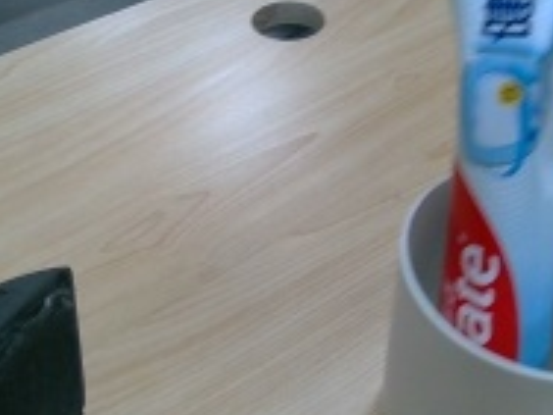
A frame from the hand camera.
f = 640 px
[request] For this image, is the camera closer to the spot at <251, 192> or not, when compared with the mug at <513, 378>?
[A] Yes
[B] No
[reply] B
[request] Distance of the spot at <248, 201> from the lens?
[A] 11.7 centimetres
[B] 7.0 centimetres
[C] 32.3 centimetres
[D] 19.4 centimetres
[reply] C
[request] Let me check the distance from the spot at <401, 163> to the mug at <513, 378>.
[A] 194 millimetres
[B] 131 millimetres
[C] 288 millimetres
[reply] A
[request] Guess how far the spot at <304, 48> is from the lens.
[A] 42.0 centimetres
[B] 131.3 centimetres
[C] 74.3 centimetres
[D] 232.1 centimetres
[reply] A
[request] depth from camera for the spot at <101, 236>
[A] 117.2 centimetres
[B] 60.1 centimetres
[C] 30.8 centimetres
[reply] C
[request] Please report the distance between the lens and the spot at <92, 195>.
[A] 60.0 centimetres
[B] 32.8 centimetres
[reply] B
